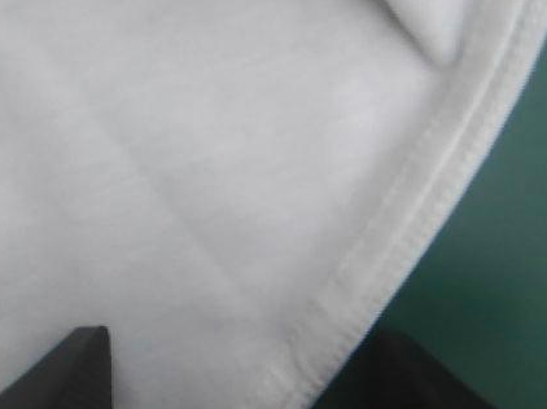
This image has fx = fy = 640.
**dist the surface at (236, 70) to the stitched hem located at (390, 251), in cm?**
4.2 centimeters

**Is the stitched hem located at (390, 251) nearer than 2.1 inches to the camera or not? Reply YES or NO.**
NO

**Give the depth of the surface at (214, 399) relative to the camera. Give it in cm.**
11.8 centimeters

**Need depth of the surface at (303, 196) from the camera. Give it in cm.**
11.2 centimeters

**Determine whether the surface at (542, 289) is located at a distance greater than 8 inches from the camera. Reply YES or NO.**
NO

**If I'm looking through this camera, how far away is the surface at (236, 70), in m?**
0.111 meters

